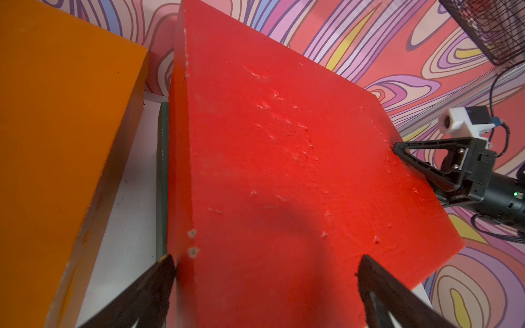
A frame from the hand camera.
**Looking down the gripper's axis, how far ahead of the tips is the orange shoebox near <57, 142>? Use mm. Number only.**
90

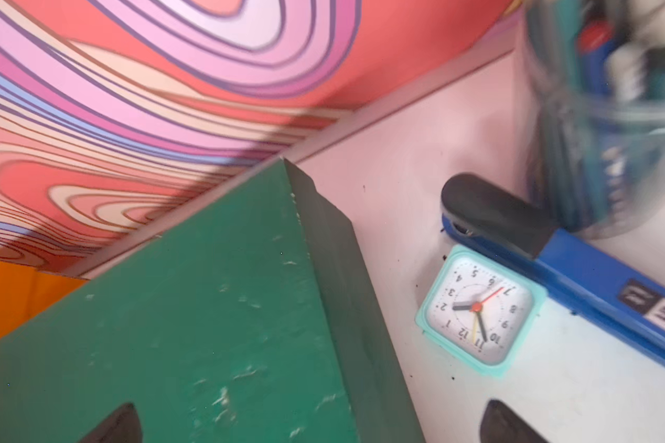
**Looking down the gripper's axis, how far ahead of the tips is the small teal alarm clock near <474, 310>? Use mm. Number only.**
116

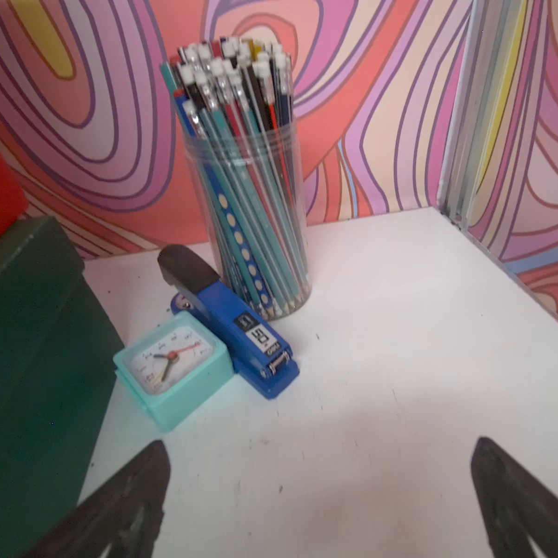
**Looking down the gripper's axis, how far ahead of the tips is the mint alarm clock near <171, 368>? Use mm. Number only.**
103

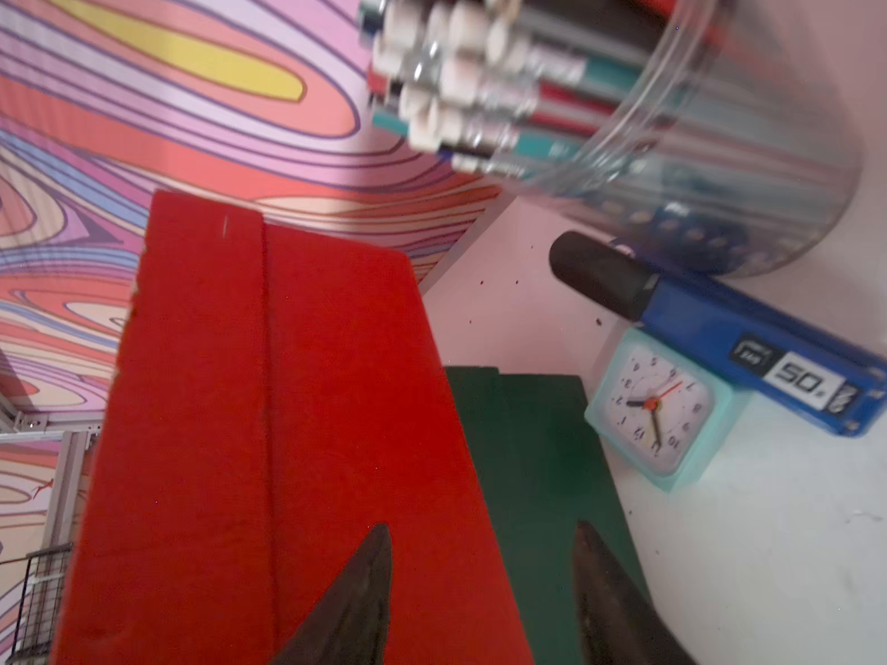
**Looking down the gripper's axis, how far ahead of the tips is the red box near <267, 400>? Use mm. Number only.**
52

